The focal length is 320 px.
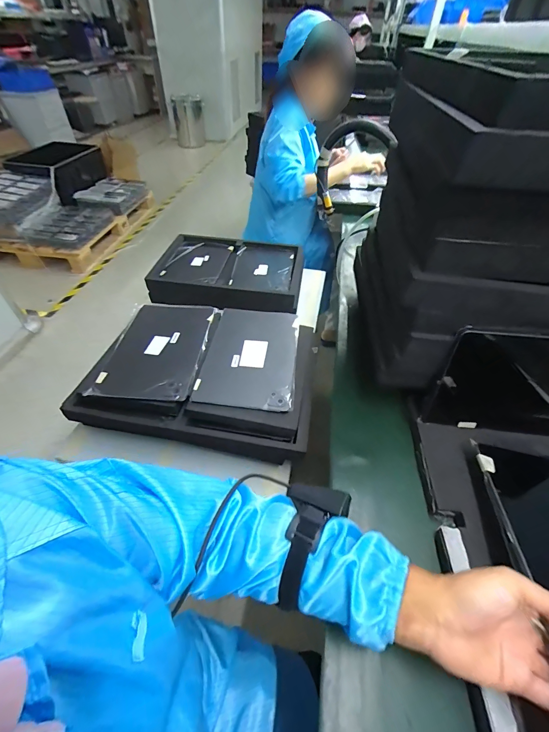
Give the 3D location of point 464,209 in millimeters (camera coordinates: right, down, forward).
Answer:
(196, -161, 327)

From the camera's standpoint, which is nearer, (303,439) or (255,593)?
(255,593)

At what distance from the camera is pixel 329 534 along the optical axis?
1.094 feet

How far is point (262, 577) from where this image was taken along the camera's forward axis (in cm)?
32.4

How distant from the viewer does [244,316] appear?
68.2 cm

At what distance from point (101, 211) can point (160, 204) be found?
0.560 metres

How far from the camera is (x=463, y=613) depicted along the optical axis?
27.0 cm

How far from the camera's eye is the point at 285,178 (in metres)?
1.019

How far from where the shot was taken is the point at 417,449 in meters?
0.481

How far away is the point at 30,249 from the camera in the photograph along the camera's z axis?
1740mm

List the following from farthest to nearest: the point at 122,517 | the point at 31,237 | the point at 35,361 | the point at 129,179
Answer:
the point at 129,179, the point at 31,237, the point at 35,361, the point at 122,517

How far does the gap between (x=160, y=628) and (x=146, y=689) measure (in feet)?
0.123

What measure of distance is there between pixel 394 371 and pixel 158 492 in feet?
1.131

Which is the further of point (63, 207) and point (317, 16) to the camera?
point (63, 207)

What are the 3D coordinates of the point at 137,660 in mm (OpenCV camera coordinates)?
(-100, 214, 231)

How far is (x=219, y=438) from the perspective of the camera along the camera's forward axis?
1.726 feet

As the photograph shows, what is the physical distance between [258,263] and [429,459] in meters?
0.713

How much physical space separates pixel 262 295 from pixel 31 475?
2.399ft

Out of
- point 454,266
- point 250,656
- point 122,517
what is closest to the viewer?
point 122,517

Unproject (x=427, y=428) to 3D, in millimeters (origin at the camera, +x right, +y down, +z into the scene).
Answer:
(234, 96, 488)

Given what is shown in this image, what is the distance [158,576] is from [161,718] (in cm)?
10.7

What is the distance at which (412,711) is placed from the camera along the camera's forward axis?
307mm
